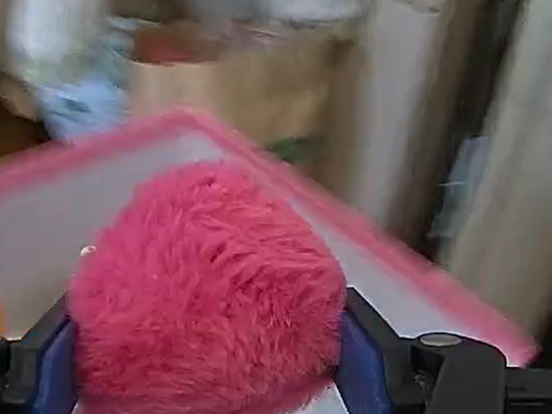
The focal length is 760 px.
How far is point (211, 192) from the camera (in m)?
0.14
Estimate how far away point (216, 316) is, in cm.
12.3
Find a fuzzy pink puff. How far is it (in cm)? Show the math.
Position in the image: (208, 298)
Endpoints: (77, 335), (336, 260)
Apparent span = sqrt((336 - 77)^2 + (335 - 260)^2) = 270 px
True span ≈ 4.7 cm
Distance = focal length * true span / apparent span = 760 * 4.7 / 270 = 13.2 cm
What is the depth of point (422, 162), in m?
1.35
